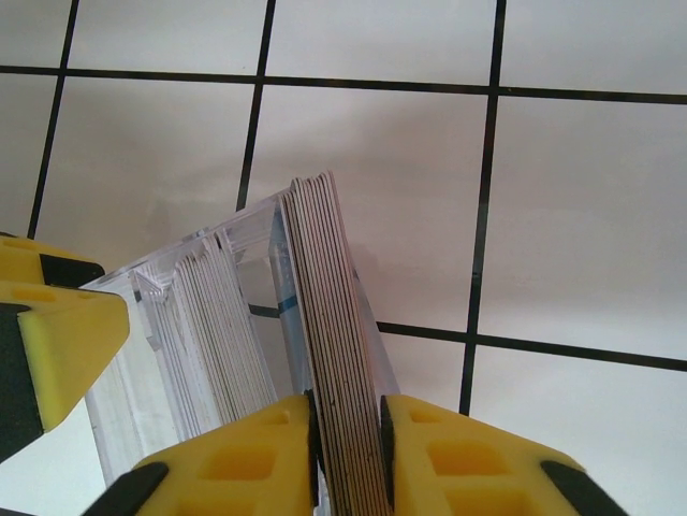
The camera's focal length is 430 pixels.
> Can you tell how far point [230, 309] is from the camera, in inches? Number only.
4
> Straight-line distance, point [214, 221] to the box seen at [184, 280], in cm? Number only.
7
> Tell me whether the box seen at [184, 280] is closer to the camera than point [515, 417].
yes
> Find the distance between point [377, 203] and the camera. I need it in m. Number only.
0.17
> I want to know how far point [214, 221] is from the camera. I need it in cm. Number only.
18
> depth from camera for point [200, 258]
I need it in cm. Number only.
11
